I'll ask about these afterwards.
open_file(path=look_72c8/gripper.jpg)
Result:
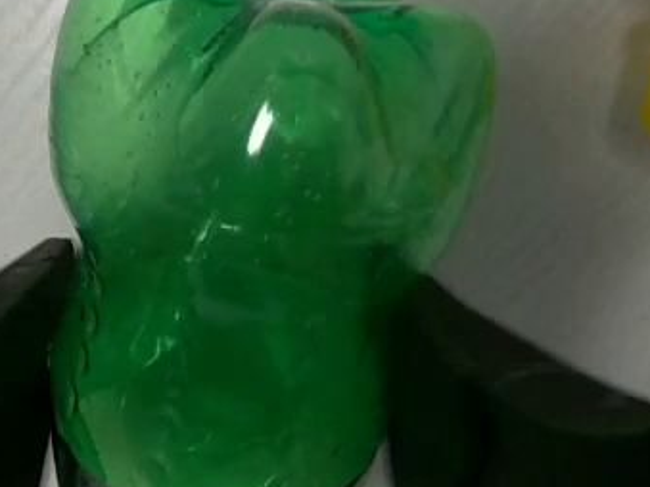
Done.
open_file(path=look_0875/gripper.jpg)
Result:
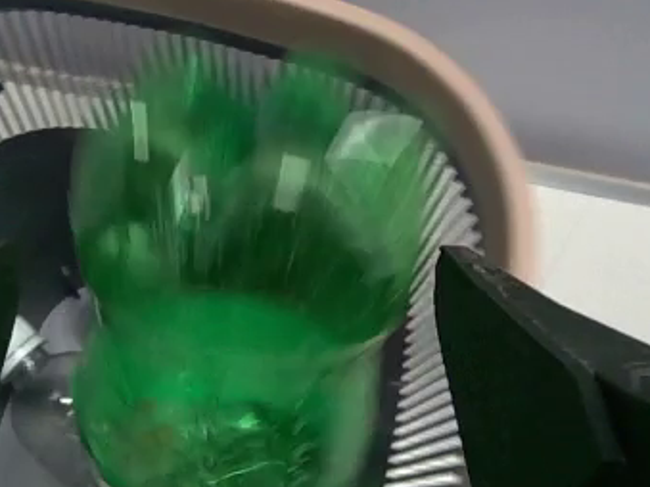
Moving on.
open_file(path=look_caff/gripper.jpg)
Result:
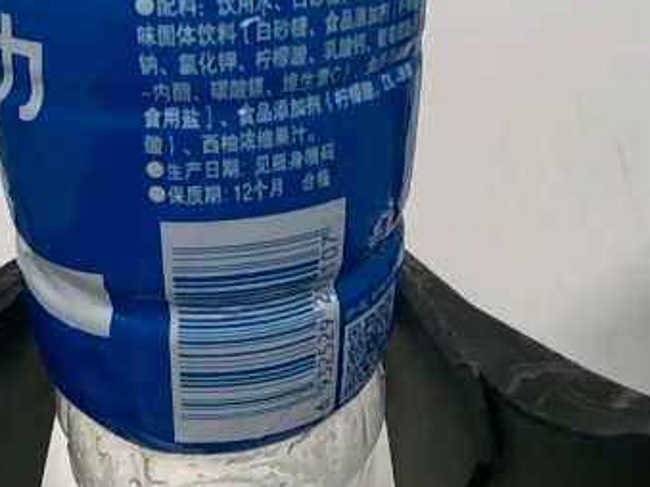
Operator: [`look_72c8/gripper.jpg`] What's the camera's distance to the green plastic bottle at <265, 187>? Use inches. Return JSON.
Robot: {"value_in": 3.6}
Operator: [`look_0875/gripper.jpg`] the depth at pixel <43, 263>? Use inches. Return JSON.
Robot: {"value_in": 15.7}
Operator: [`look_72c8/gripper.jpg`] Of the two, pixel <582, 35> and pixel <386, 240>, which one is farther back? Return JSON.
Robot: {"value": "pixel <582, 35>"}
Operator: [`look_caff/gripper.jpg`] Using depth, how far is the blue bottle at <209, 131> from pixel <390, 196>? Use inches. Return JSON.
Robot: {"value_in": 1.2}
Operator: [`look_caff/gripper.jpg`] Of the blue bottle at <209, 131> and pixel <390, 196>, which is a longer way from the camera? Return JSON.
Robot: {"value": "pixel <390, 196>"}
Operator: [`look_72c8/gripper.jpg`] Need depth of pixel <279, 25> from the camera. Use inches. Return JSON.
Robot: {"value_in": 3.5}
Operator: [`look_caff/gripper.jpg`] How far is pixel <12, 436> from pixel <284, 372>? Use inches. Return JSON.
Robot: {"value_in": 1.8}
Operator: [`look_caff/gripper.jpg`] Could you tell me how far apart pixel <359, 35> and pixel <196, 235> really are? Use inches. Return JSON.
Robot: {"value_in": 1.1}
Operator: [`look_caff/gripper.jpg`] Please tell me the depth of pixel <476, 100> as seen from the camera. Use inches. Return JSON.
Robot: {"value_in": 25.2}
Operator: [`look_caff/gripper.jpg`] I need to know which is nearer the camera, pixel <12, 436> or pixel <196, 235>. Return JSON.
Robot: {"value": "pixel <196, 235>"}
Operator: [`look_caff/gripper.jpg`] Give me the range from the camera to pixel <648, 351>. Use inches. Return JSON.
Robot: {"value_in": 22.6}
